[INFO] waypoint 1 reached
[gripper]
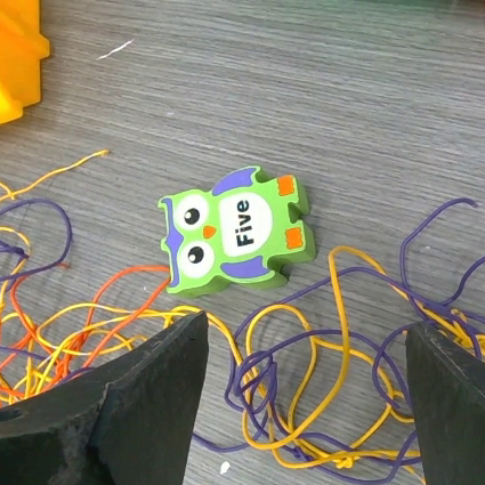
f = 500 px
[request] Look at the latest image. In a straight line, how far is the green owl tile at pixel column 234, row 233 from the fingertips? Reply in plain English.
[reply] About 3.4 inches.
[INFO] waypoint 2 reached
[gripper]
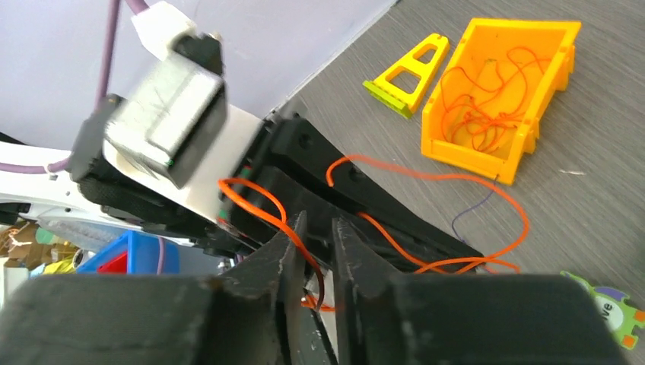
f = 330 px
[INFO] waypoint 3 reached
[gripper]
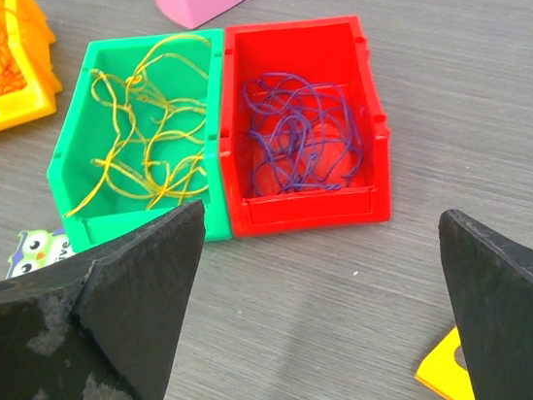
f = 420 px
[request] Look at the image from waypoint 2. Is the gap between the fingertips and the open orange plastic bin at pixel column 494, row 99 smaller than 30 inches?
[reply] yes
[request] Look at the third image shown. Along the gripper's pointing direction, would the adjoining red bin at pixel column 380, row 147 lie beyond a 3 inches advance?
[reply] yes
